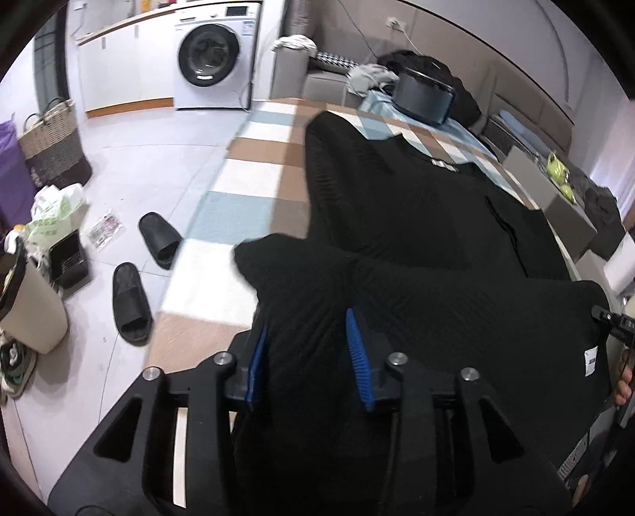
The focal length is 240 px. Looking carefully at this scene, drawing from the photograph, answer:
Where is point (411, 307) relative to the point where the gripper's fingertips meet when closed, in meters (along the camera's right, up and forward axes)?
(0.072, -0.004, 0.025)

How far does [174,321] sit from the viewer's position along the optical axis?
6.09 inches

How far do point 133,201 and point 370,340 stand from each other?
1227 mm

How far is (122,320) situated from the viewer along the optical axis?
1.835 feet

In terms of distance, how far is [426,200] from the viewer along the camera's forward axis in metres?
0.271

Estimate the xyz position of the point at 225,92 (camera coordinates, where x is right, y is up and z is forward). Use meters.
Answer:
(-0.653, 1.267, 1.588)

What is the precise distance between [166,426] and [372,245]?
189 millimetres

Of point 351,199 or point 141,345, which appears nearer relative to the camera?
point 351,199

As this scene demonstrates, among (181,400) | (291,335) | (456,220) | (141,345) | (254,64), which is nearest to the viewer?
(181,400)

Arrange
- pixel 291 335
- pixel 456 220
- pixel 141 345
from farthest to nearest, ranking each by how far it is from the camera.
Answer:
pixel 141 345 > pixel 456 220 > pixel 291 335

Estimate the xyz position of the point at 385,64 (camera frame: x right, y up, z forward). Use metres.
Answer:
(0.595, 1.416, 1.399)

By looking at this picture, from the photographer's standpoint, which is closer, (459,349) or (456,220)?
(459,349)

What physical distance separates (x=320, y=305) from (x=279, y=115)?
415 millimetres

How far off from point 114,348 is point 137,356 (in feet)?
0.307

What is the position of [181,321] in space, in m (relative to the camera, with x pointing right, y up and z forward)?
(-0.091, -0.051, 0.156)

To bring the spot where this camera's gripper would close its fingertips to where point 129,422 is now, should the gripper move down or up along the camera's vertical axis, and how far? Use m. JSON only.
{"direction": "down", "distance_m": 0.019}

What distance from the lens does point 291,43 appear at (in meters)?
1.094

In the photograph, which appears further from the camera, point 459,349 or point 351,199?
point 351,199

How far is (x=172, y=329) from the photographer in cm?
15.1

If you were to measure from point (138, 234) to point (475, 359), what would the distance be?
3.494 ft

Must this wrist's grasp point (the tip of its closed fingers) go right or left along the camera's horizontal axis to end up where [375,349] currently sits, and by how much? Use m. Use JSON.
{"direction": "right", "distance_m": 0.027}

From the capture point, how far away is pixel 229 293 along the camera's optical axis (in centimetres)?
18.0

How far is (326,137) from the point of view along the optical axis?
12.00 inches

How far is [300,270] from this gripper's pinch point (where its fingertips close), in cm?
3.4

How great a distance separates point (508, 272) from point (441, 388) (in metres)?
0.237

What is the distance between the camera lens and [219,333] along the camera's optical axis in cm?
15.7

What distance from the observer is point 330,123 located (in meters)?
0.325
